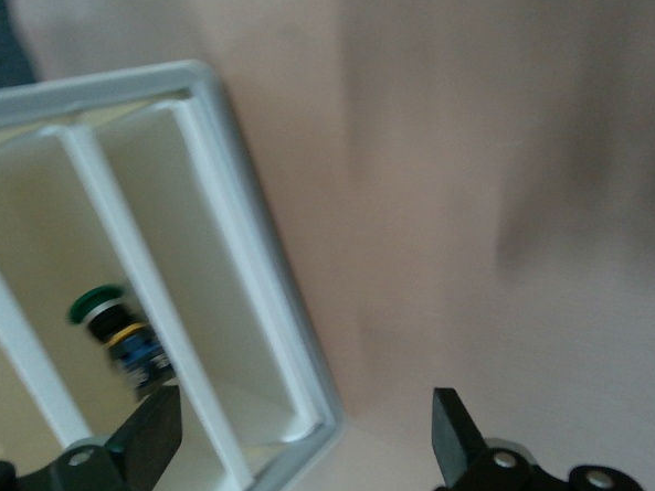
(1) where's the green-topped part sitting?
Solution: in a compartment of the divided tray
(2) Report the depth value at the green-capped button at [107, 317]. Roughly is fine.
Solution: 29 cm
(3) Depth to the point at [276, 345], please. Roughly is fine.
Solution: 31 cm
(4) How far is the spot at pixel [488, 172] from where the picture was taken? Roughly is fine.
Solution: 17 cm
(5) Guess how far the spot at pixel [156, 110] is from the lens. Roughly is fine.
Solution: 26 cm
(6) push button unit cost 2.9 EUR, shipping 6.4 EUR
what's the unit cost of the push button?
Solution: 2.9 EUR
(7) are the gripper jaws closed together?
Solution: no, they're open
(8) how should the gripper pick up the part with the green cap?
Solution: Grip it gently around the body and lift it straight up so it clears the tray dividers.
